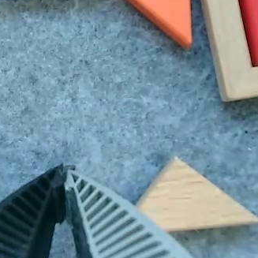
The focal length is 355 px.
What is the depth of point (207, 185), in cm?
11.5
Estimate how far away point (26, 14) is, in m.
0.133
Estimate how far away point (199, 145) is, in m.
0.123
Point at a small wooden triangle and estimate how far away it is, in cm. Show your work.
Pixel: (192, 201)
Endpoints: (185, 230), (217, 187)
Span in pixels = √((217 − 185)² + (230 − 187)²) = 54 px
Actual span ≈ 1.7 cm
Depth = focal length × actual span / span in pixels = 355 × 1.7 / 54 = 11.2 cm
